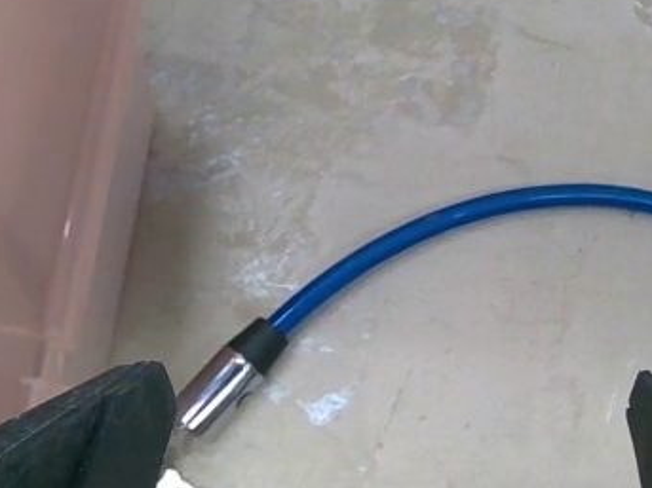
The depth of pixel <303, 175> is 43.5 centimetres.
From the viewpoint of this photo, pixel <116, 312> is 41.2 centimetres away.
By my estimate, pixel <394, 399> is 39.8 centimetres from the camera.
Relative to the camera, pixel <113, 225> sits at a depth of 34.9 centimetres.
As for pixel <618, 209> and pixel <71, 437>, the farther away is pixel <618, 209>.
In this image, the depth of pixel <198, 302> is roughly 41.5 centimetres.
The distance separating pixel <394, 399> and pixel <198, 302> is roughly 10.8 centimetres.
